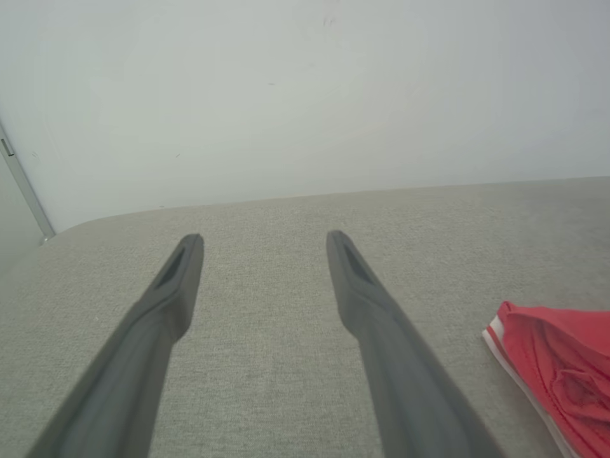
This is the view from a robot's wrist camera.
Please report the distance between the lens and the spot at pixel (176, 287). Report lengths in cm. The camera is 7.9 centimeters from the spot at pixel (176, 287).
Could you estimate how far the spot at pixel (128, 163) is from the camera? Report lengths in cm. 63.9 centimeters from the camera.
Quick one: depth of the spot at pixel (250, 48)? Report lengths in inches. I'd estimate 21.4 inches.
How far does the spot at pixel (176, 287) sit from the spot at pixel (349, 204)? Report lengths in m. Around 0.388 meters, point to point.
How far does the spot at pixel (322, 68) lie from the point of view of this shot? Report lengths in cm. It's about 56.6 centimeters away.
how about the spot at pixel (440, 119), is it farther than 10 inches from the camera Yes
